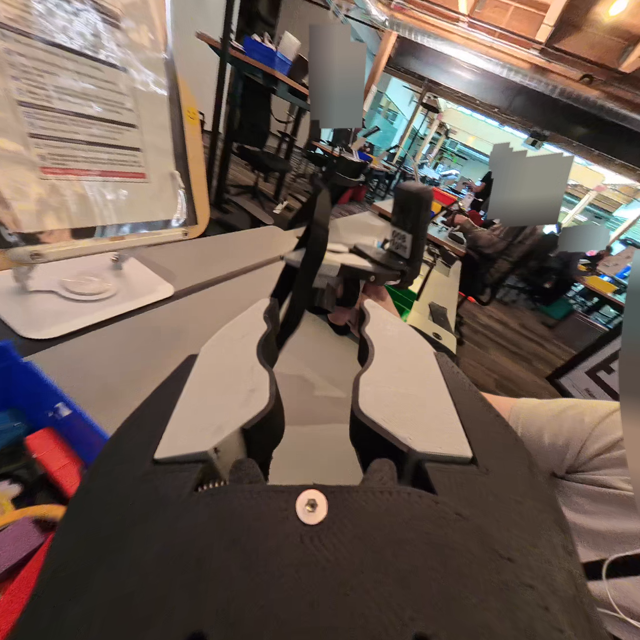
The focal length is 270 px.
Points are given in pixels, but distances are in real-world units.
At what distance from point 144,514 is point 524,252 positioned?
2.43 meters

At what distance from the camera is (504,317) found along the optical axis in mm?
3466

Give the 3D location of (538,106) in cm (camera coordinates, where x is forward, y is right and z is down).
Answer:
(458.8, 372.8, -365.4)

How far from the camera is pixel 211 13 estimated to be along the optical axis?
13.338 feet

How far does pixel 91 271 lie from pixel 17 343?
17.5cm

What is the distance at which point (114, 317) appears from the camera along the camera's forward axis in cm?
43.7

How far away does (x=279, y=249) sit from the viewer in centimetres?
86.4

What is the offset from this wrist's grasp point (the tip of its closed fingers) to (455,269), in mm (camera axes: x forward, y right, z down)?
(1523, 840, -305)

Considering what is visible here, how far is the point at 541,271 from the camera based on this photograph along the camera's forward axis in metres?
3.89

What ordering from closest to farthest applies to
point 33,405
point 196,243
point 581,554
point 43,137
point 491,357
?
point 33,405 → point 43,137 → point 581,554 → point 196,243 → point 491,357

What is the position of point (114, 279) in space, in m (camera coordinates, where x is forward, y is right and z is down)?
(0.492, -0.376, -0.074)

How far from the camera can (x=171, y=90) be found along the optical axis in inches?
14.98

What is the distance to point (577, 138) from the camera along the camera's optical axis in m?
4.51

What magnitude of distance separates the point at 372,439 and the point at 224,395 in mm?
42

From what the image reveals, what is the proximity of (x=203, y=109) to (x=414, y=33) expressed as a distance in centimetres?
385.3

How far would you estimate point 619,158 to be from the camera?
4.37 m

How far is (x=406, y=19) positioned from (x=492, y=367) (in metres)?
5.90

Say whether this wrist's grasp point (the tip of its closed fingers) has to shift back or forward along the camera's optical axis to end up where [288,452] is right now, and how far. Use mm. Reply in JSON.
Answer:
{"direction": "forward", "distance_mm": 235}

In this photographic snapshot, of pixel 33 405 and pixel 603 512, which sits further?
pixel 603 512

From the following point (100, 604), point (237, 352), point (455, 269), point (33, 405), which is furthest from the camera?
point (455, 269)

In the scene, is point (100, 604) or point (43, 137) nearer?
point (100, 604)

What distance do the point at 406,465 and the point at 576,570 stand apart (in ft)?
0.10

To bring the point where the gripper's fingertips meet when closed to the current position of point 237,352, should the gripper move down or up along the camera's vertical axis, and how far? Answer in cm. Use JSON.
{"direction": "down", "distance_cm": 1.9}

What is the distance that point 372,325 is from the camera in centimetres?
10.7

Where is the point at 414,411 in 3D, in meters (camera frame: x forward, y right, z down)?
(0.073, 0.026, 0.025)

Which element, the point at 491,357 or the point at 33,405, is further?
the point at 491,357

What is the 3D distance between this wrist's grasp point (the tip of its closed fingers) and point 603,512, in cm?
45.6
